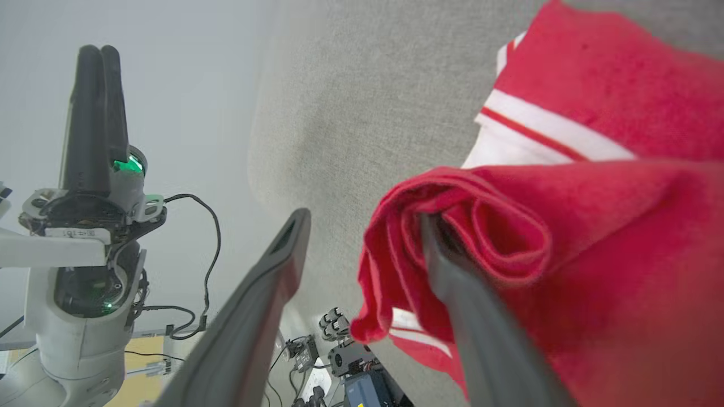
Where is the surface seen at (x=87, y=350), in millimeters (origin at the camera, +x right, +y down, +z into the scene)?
(-219, 119, 208)

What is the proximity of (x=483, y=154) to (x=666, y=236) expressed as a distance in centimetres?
7.2

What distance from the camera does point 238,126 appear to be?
656 mm

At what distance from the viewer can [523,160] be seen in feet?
0.391

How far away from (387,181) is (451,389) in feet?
0.470

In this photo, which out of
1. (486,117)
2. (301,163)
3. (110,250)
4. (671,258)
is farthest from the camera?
(301,163)

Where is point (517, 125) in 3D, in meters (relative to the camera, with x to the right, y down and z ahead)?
(0.068, -0.033, 0.120)

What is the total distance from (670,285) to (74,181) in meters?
0.276

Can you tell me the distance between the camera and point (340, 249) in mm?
258

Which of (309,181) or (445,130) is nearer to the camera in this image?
(445,130)

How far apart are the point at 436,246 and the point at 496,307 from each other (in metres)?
0.025

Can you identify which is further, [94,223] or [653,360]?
[94,223]

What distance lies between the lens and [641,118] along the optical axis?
90 millimetres

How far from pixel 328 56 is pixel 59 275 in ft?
0.970

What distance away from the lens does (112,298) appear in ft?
0.671

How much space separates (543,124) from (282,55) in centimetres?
41.7

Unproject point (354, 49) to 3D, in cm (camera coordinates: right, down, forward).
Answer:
(-0.6, -14.2, 25.8)

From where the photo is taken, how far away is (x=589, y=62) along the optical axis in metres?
0.102

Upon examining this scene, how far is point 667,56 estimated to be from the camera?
0.278 ft

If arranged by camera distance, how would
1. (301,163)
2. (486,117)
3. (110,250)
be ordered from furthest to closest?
(301,163)
(110,250)
(486,117)

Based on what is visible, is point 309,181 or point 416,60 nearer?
point 416,60

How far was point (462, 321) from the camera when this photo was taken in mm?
69

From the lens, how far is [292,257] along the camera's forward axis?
0.274 feet
